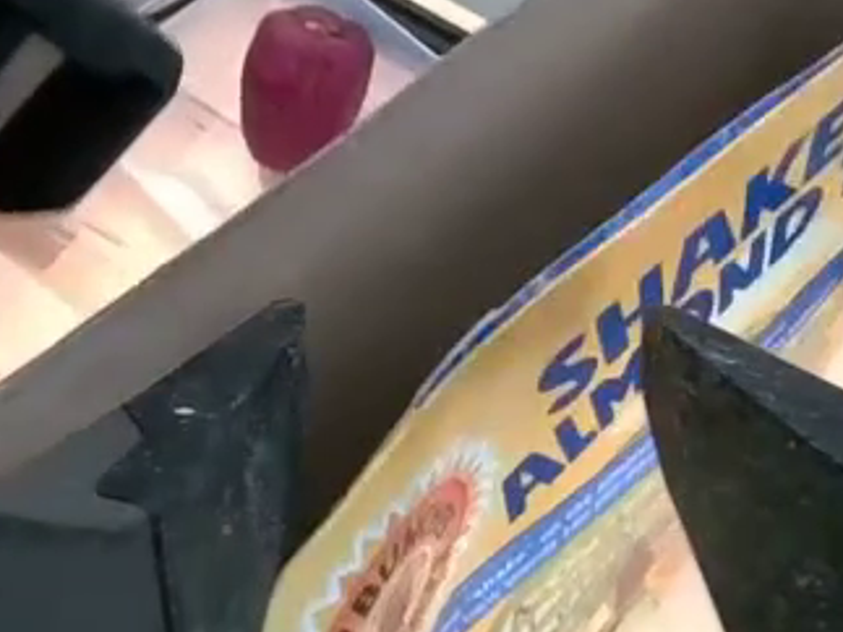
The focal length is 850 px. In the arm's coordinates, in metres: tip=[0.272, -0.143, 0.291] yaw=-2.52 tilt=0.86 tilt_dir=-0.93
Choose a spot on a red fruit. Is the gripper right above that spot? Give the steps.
Red fruit: at (306, 84)
Going straight down, the gripper lands at: (443, 562)
Gap right in the image ≈ -0.061 m
Gap up in the image ≈ 0.201 m
Image right, in the arm's axes = (cos(yaw), sin(yaw)) = (cos(-2.52), sin(-2.52)) = (-0.813, -0.582)
Image up, in the arm's axes = (-sin(yaw), cos(yaw)) = (0.582, -0.813)
Move = gap right × image right + gap up × image up = -0.061 × (-0.813, -0.582) + 0.201 × (0.582, -0.813) = (0.167, -0.128) m
Target = tip + move = (0.272, -0.143) + (0.167, -0.128) = (0.439, -0.271) m
Length of the move = √(0.167² + (-0.128)²) = 0.210 m
Lined up (within 0.02 m)? 0.210 ≥ 0.02, so no
